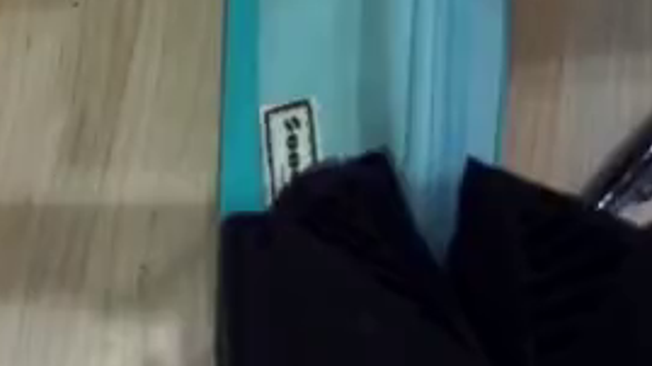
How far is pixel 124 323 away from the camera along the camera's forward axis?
0.263m

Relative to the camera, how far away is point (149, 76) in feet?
0.904

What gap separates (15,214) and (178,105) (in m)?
0.061

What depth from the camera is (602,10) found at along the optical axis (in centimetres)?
30.1

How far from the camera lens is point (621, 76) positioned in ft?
0.978

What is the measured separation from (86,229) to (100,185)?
0.014 meters

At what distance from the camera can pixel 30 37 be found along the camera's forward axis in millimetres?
272

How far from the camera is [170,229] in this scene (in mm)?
270

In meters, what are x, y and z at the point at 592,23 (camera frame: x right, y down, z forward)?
(0.086, -0.053, 0.300)

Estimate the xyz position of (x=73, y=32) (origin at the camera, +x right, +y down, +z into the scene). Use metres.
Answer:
(-0.081, -0.048, 0.274)

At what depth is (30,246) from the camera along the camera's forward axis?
0.263m

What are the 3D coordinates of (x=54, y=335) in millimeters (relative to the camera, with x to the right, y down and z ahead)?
(-81, 46, 260)

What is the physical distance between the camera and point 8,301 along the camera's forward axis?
25.9 centimetres

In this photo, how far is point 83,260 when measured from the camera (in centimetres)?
26.4
